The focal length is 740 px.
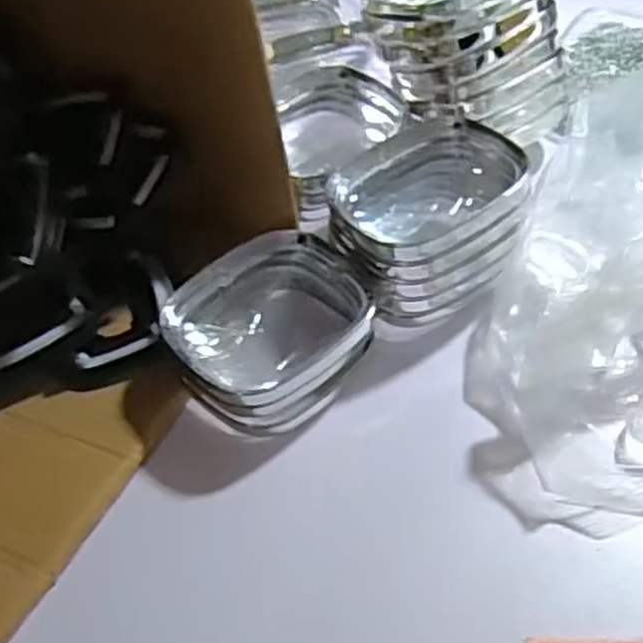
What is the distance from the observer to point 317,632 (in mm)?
413

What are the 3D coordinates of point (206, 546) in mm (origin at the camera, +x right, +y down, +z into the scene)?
(-66, 132, 436)

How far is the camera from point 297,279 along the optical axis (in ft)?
1.63

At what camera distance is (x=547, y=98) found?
574 millimetres

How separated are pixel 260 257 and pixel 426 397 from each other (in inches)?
5.28

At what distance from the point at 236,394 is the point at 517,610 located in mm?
199

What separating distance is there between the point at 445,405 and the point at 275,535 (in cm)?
13.0

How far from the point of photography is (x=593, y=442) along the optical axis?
42.0 cm

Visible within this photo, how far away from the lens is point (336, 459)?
1.486ft

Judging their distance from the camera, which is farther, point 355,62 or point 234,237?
point 355,62

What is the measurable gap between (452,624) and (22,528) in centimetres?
24.4

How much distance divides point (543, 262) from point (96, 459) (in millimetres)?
299

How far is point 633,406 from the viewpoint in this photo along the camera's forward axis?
428mm

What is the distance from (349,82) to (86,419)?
31.3 cm

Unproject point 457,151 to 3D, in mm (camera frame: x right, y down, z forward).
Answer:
(93, -109, 516)

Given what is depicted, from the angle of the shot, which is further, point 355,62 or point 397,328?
point 355,62

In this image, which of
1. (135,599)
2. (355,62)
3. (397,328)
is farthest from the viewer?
(355,62)

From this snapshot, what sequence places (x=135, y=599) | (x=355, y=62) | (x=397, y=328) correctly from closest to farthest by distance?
(x=135, y=599), (x=397, y=328), (x=355, y=62)

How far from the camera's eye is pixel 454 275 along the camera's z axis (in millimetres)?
492

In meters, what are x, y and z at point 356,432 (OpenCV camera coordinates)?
(0.022, 0.070, 0.460)

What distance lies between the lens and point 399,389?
0.47m

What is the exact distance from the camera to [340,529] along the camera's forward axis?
0.43 m
